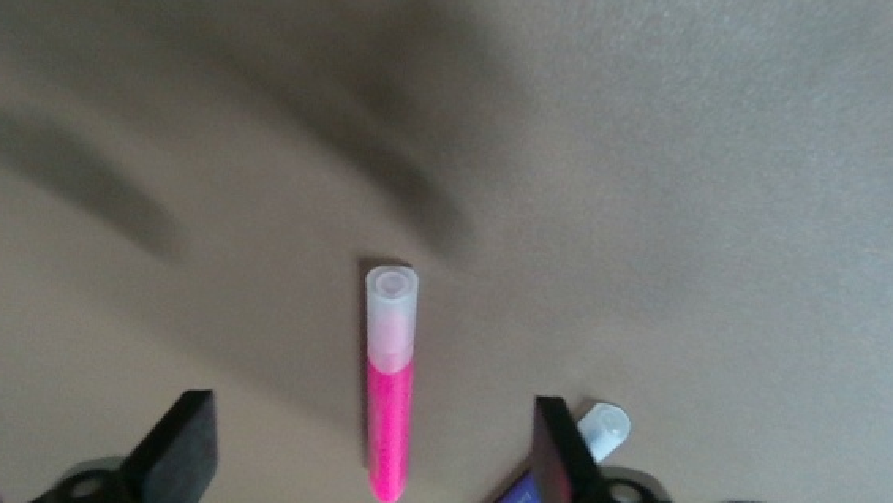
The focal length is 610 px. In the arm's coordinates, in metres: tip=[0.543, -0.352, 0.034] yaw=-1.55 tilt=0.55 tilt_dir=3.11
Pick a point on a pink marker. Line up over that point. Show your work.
Pink marker: at (389, 391)
Going straight down, the gripper lands at: (381, 346)
Error right in the picture ≈ 0.002 m
Error up in the picture ≈ -0.024 m
Picture right, in the arm's axes = (cos(yaw), sin(yaw)) = (cos(-1.55), sin(-1.55)) = (0.021, -1.000)
Picture up, in the arm's axes = (-sin(yaw), cos(yaw)) = (1.000, 0.021)
Move = error right × picture right + error up × picture up = 0.002 × (0.021, -1.000) + (-0.024) × (1.000, 0.021) = (-0.024, -0.003) m
Goal = tip + move = (0.543, -0.352) + (-0.024, -0.003) = (0.519, -0.355) m
Length of the move = √((-0.024)² + (-0.003)²) = 0.024 m
Lined up before moving (within 0.02 m)? 0.024 ≥ 0.02, so no
